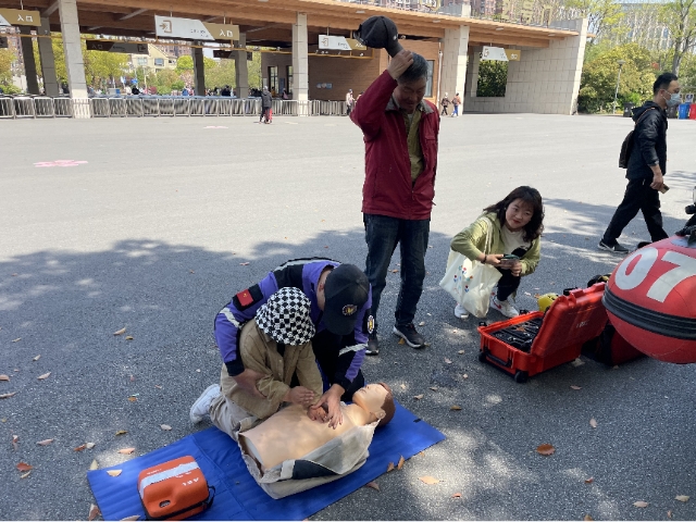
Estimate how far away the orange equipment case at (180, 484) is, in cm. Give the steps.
Edge pixels: (144, 509), (213, 488)
Real span ≈ 33.6 cm
Span in the image = √((213 - 144)² + (509 - 488)²) = 72 px
Focal length ≈ 520 px
Depth = focal length × real span / span in the image = 520 × 33.6 / 72 = 242.7 cm
